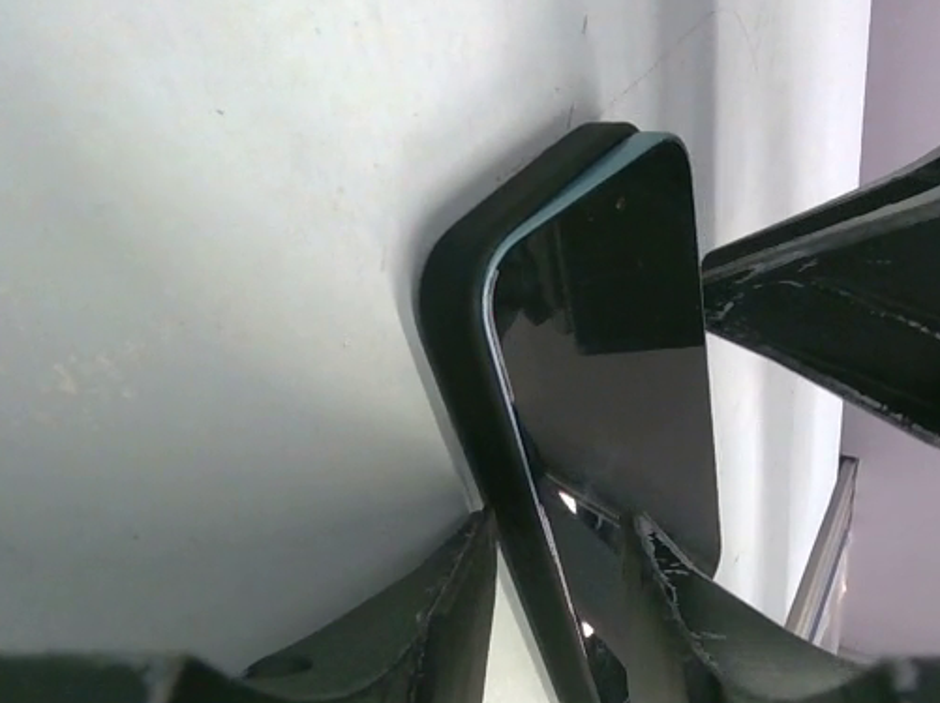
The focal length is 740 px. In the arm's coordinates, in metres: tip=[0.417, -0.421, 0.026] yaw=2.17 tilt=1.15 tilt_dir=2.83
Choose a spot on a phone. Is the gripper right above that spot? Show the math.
Phone: at (560, 295)
Spot straight below the gripper: (543, 522)
Gap right in the picture ≈ 0.004 m
Gap up in the picture ≈ 0.046 m
Picture right, in the arm's axes = (cos(yaw), sin(yaw)) = (cos(2.17), sin(2.17)) = (-0.564, 0.826)
Picture up, in the arm's axes = (-sin(yaw), cos(yaw)) = (-0.826, -0.564)
Move = gap right * picture right + gap up * picture up = 0.004 * (-0.564, 0.826) + 0.046 * (-0.826, -0.564) = (-0.040, -0.023) m
New position = tip + move = (0.417, -0.421) + (-0.040, -0.023) = (0.377, -0.444) m
Length of the move = sqrt((-0.040)^2 + (-0.023)^2) = 0.046 m
Lined up (within 0.02 m)? 0.046 >= 0.02, so no
